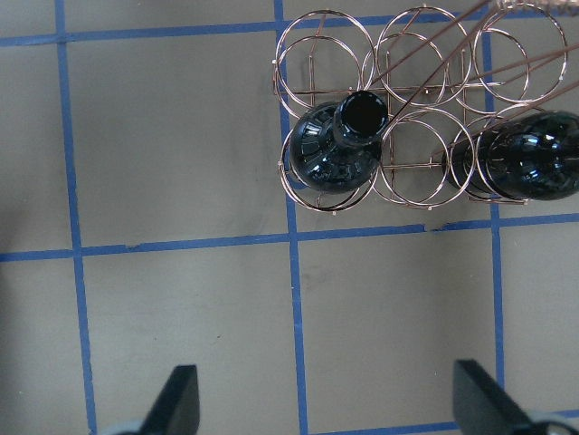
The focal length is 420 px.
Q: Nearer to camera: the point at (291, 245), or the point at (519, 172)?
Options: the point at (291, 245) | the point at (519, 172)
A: the point at (519, 172)
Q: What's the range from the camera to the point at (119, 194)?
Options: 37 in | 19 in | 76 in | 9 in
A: 19 in
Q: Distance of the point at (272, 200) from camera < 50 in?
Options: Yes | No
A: Yes
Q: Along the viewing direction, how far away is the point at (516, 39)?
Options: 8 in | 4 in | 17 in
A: 17 in
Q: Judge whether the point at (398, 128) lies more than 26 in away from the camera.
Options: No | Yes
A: No
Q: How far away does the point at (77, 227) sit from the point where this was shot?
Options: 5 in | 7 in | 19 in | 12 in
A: 19 in
